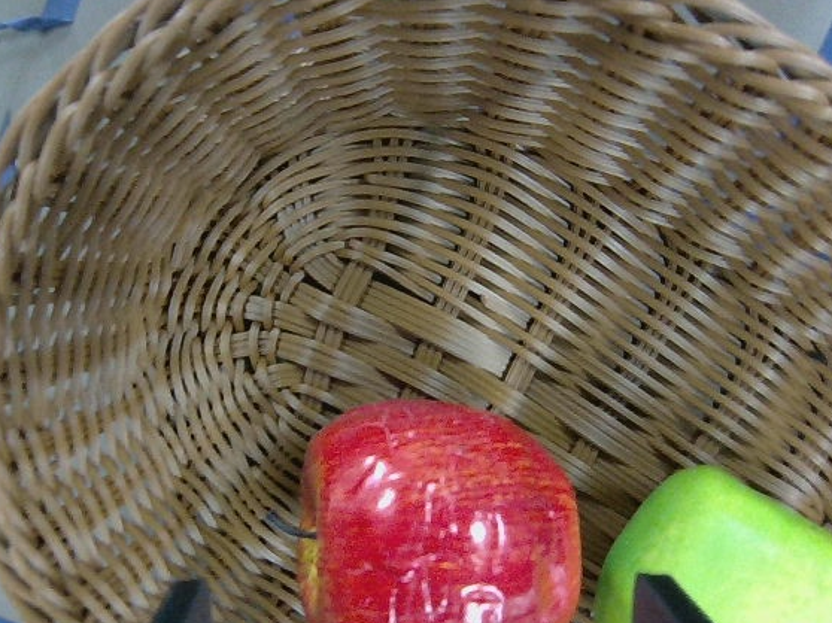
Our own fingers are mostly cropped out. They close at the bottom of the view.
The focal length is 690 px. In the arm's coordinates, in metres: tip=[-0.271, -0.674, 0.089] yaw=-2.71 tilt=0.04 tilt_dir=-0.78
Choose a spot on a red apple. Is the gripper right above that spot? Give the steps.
Red apple: at (439, 571)
Spot straight below the gripper: (419, 594)
Error right in the image: about 0.005 m
Error up in the image: about 0.006 m
Image right, in the arm's axes = (cos(yaw), sin(yaw)) = (cos(-2.71), sin(-2.71)) = (-0.908, -0.418)
Image up, in the arm's axes = (-sin(yaw), cos(yaw)) = (0.418, -0.908)
Move = error right * image right + error up * image up = 0.005 * (-0.908, -0.418) + 0.006 * (0.418, -0.908) = (-0.002, -0.008) m
Target = tip + move = (-0.271, -0.674) + (-0.002, -0.008) = (-0.273, -0.682) m
Distance to move = sqrt((-0.002)^2 + (-0.008)^2) = 0.008 m
Lined up (within 0.02 m)? 0.008 < 0.02, so yes
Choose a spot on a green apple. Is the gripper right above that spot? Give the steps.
Green apple: at (749, 559)
Spot straight below the gripper: (419, 594)
Error right in the image: about 0.089 m
Error up in the image: about -0.001 m
Image right, in the arm's axes = (cos(yaw), sin(yaw)) = (cos(-2.71), sin(-2.71)) = (-0.908, -0.418)
Image up, in the arm's axes = (-sin(yaw), cos(yaw)) = (0.418, -0.908)
Move = error right * image right + error up * image up = 0.089 * (-0.908, -0.418) + (-0.001) * (0.418, -0.908) = (-0.081, -0.036) m
Target = tip + move = (-0.271, -0.674) + (-0.081, -0.036) = (-0.352, -0.710) m
Distance to move = sqrt((-0.081)^2 + (-0.036)^2) = 0.089 m
Lined up (within 0.02 m)? 0.089 >= 0.02, so no
